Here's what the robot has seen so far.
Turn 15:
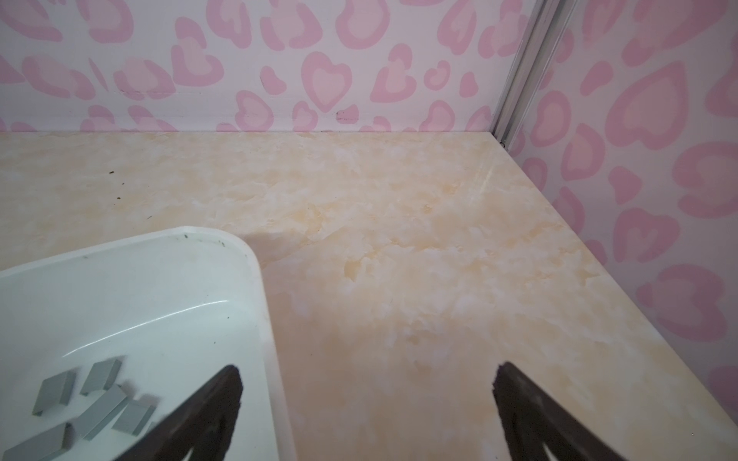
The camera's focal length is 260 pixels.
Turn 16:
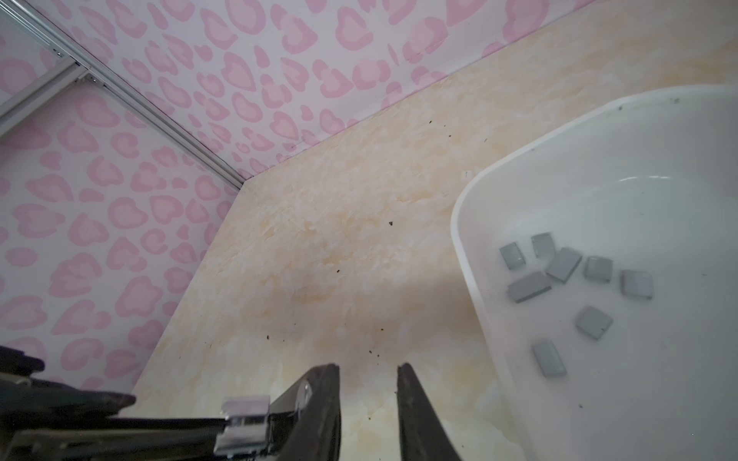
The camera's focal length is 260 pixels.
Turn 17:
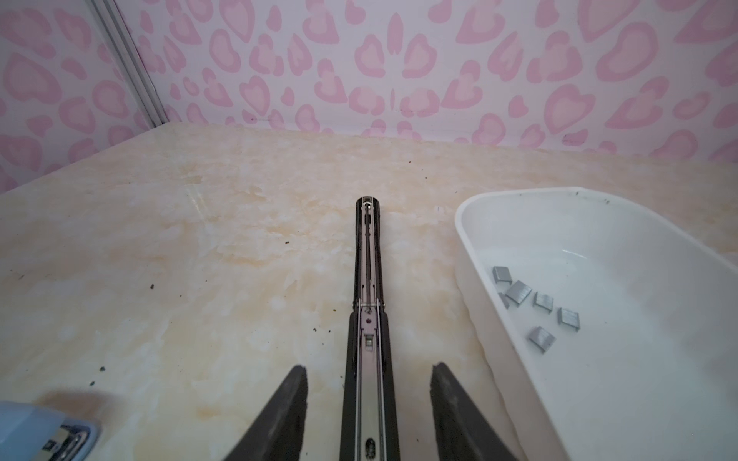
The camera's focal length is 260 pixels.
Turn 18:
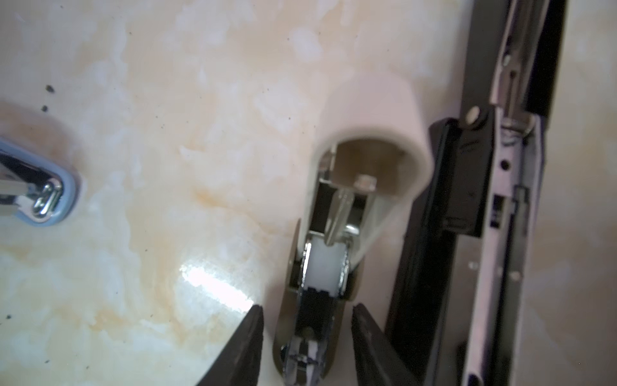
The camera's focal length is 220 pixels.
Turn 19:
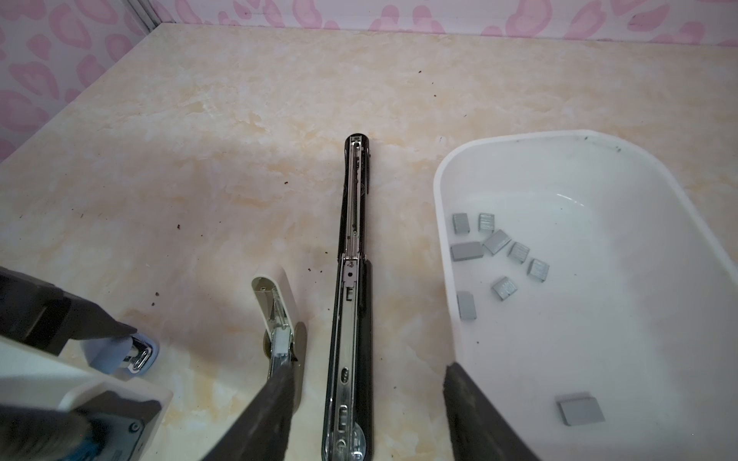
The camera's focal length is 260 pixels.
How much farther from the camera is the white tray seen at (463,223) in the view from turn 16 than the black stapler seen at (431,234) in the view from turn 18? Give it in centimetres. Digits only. 11.0
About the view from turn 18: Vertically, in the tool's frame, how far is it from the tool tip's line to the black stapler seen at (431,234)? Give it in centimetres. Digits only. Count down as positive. -3.4
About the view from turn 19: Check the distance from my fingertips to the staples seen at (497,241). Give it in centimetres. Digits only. 19.4
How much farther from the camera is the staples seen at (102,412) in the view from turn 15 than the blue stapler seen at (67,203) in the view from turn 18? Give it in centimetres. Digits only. 4.8
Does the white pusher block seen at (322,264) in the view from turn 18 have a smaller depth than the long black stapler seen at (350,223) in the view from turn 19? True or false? true
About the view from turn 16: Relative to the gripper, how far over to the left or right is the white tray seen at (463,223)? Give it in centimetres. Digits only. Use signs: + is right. +7.6
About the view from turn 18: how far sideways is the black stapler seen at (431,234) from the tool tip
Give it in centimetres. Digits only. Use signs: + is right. +5.2
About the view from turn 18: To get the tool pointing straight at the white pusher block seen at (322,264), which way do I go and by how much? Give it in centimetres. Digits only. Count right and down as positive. +0.7, -3.1
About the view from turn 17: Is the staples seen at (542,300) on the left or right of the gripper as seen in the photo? right
